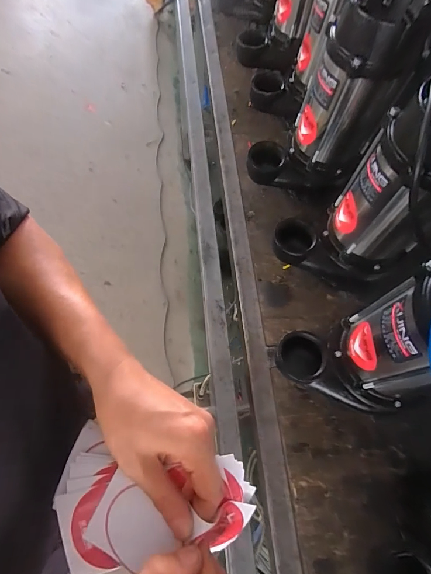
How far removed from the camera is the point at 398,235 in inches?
19.75

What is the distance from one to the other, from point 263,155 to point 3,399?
0.62m

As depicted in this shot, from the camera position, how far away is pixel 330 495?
1.695 feet

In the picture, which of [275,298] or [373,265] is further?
[275,298]

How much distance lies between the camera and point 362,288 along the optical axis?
59.4cm

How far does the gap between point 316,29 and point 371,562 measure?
34.99 inches

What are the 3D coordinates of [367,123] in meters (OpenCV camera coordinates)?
(0.249, -0.271, 0.564)

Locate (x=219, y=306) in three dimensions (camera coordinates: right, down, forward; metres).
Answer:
(0.005, 0.038, 0.628)

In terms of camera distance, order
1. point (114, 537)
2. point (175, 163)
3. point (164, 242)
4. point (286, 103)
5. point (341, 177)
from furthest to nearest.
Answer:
point (175, 163)
point (164, 242)
point (286, 103)
point (341, 177)
point (114, 537)

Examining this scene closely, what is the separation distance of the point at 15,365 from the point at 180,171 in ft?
6.00

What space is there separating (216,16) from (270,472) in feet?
4.03

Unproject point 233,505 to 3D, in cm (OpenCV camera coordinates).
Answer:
(1.4, 18.2, 27.1)

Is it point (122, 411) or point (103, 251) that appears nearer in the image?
point (122, 411)

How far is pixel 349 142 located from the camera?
1.948ft

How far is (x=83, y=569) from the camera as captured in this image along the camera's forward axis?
0.26 meters

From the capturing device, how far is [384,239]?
20.13 inches

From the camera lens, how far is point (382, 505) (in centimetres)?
51.8

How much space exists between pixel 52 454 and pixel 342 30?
0.63m

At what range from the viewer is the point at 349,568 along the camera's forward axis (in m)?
0.48

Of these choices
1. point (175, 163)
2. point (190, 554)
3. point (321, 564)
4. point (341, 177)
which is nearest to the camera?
point (190, 554)

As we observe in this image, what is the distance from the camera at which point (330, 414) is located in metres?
0.57

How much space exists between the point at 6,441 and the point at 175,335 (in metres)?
1.14

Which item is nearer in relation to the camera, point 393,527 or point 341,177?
point 393,527
